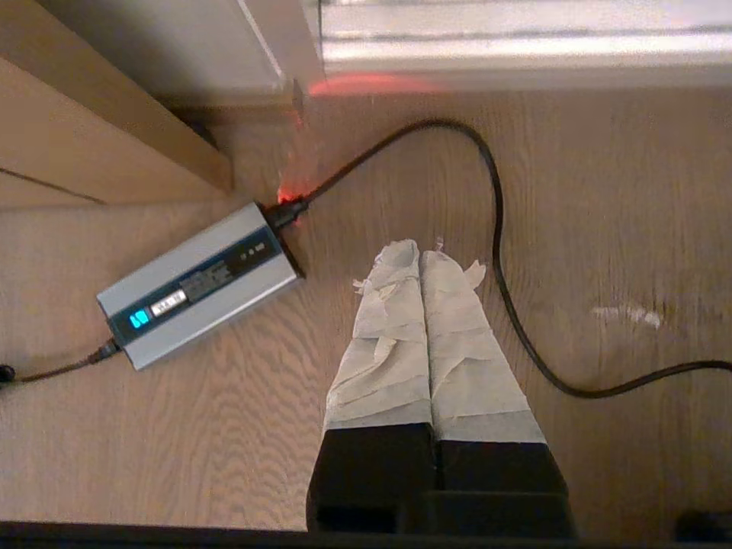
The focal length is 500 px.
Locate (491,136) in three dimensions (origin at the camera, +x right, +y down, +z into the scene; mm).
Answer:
(155, -172, 618)

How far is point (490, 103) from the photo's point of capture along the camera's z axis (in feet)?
2.032

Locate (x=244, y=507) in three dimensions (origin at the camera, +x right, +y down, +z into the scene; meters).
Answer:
(-0.154, 0.292, 0.616)

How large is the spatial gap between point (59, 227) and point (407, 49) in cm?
48.9

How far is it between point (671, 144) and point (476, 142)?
0.788 feet

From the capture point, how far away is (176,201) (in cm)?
62.8

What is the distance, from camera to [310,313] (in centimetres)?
61.8

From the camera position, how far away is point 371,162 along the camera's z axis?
2.042 ft

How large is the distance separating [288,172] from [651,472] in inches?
22.79

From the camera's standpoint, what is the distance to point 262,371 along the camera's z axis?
0.618 meters

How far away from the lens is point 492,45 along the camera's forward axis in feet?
1.819

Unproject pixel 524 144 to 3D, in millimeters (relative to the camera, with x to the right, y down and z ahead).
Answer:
(195, -162, 616)

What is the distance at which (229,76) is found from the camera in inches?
21.30

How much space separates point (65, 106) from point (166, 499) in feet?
1.643

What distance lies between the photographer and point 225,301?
22.46 inches

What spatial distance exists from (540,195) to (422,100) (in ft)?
0.620

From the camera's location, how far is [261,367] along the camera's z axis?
24.33 inches

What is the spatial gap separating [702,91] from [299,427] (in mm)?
649
